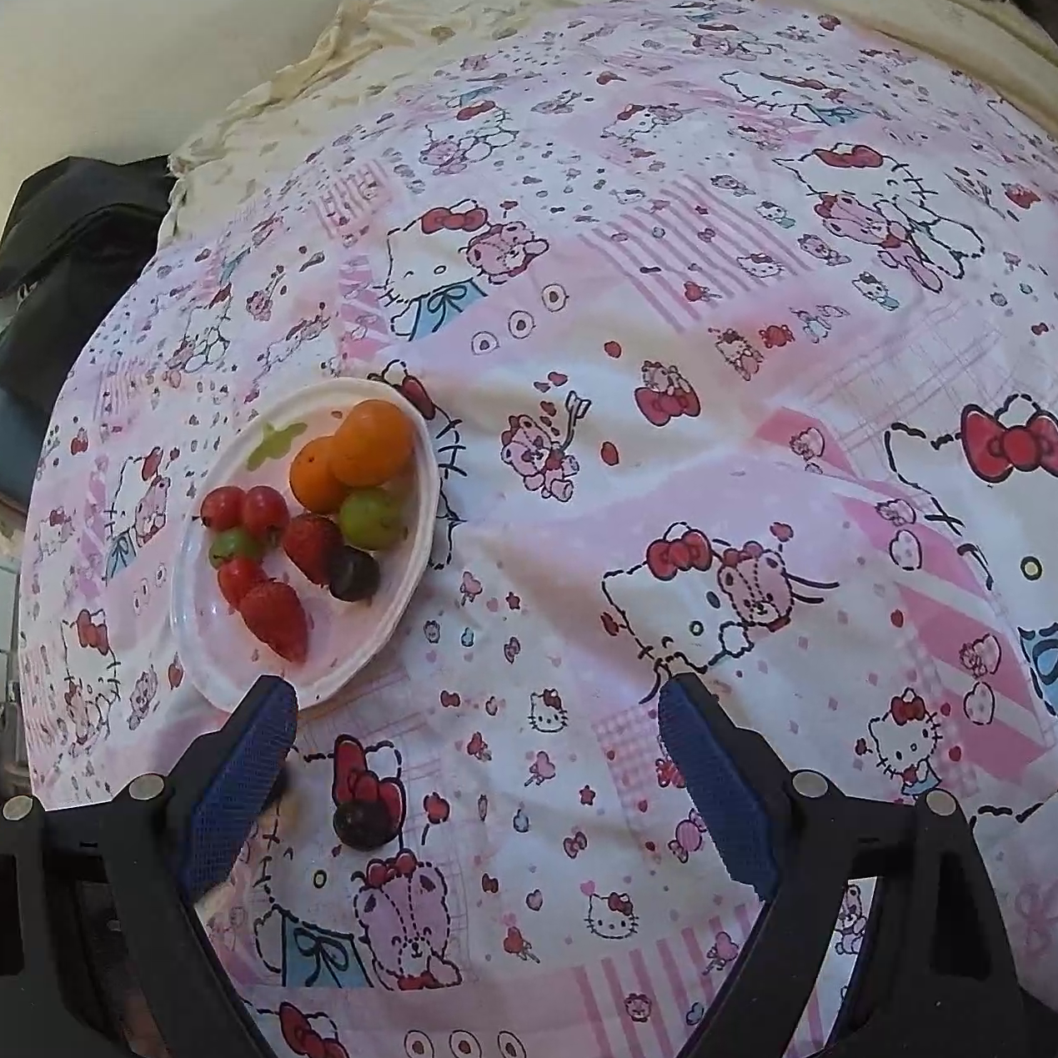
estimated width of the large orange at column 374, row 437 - 45 mm
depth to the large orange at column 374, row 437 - 232 mm
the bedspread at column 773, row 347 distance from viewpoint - 173 mm
